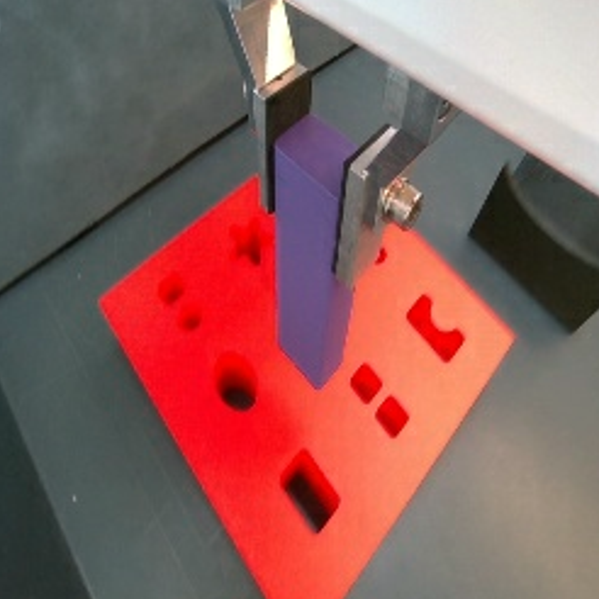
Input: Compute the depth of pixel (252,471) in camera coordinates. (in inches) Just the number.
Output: 9.6
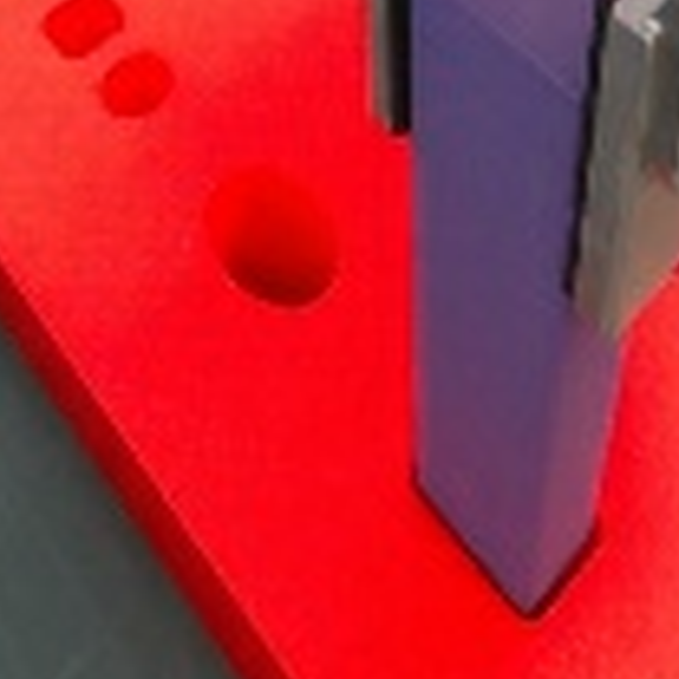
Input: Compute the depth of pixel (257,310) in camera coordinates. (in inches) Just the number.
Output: 9.1
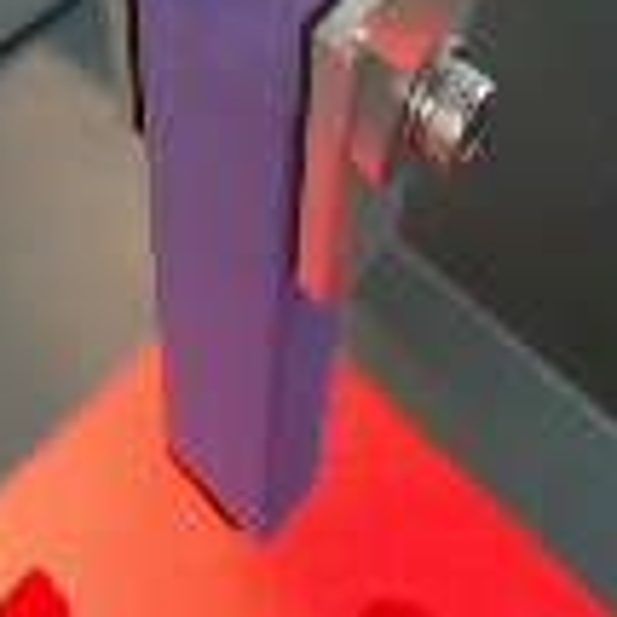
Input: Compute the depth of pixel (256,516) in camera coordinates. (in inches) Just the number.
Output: 7.7
